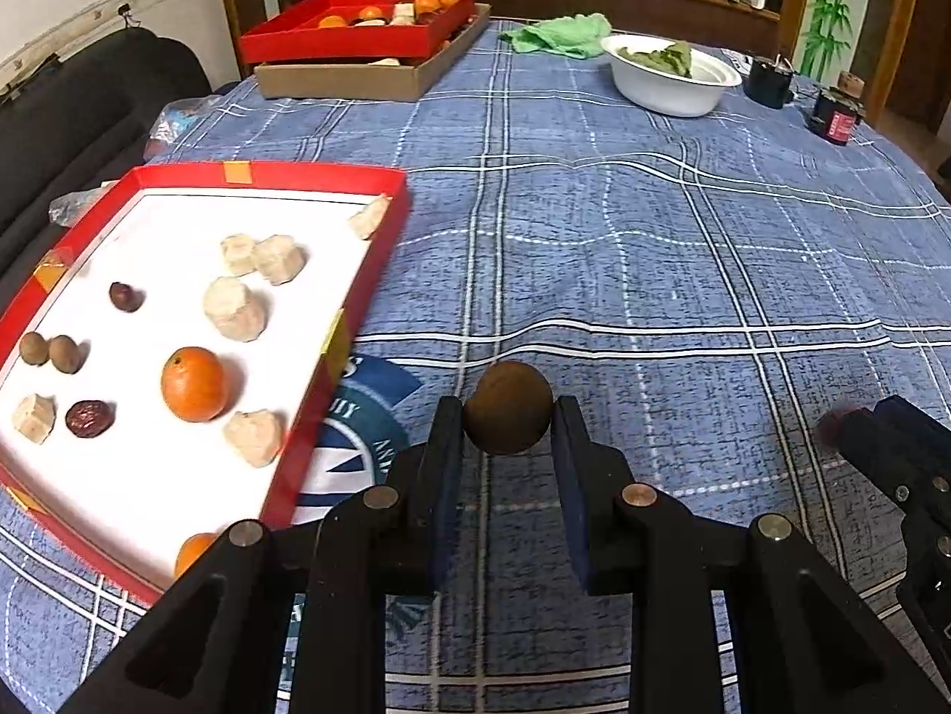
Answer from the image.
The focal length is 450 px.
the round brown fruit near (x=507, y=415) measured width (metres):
0.023
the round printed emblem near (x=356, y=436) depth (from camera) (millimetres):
178
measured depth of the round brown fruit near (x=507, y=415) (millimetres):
113
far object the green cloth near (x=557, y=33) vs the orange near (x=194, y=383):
green cloth
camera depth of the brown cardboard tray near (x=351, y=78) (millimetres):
395
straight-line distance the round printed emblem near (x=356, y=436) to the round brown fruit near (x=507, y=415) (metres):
0.095
